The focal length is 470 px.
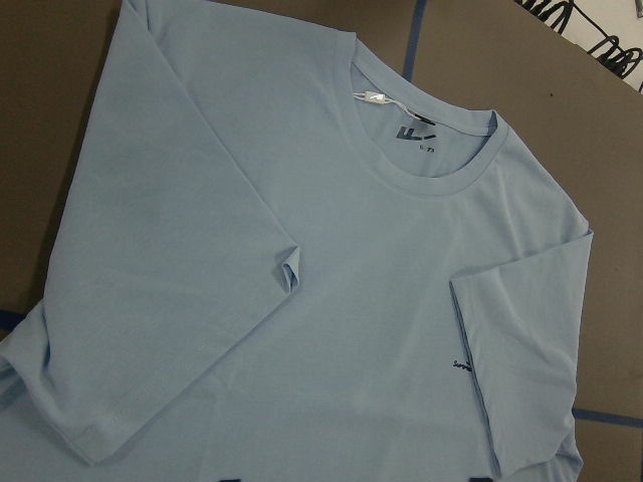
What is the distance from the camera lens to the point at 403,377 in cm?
37.1

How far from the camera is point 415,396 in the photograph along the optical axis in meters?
0.376

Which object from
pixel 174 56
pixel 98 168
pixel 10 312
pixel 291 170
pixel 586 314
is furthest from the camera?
pixel 586 314

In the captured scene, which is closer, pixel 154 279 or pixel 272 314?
pixel 154 279

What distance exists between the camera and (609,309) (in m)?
0.514

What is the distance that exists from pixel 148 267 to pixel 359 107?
0.206 m

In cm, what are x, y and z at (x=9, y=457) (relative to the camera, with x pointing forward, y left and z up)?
(24.5, 16.5, -11.3)

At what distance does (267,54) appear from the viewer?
343mm

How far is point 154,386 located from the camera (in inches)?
11.10

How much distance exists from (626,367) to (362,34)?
45.6cm

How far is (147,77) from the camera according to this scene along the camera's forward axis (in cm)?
29.9

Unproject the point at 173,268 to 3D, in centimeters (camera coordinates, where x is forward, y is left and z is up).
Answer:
(29.5, 9.4, -1.6)

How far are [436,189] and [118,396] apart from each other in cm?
29.2

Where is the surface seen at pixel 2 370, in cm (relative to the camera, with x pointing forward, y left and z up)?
(24.6, 16.9, -6.7)

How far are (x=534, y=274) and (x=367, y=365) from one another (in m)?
0.212

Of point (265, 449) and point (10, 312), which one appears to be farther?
point (265, 449)

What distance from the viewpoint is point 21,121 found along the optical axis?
0.866 ft

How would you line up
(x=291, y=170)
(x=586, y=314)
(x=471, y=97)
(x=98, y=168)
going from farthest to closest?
(x=586, y=314) → (x=471, y=97) → (x=291, y=170) → (x=98, y=168)

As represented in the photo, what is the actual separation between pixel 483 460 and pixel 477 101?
327 mm

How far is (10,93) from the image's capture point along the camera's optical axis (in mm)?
263

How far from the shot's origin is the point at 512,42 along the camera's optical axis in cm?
48.0

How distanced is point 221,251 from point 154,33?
14.9 cm

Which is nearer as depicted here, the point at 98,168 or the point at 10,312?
the point at 10,312
